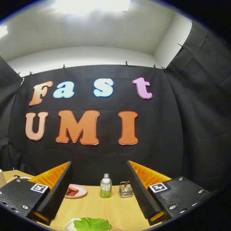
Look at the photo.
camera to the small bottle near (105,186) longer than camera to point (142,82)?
nope
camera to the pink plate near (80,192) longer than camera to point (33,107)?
nope
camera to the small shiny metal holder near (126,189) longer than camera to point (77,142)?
nope
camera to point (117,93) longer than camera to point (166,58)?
nope
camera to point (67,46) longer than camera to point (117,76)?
yep
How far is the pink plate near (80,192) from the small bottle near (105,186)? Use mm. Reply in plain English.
About 213 mm, straight-line.
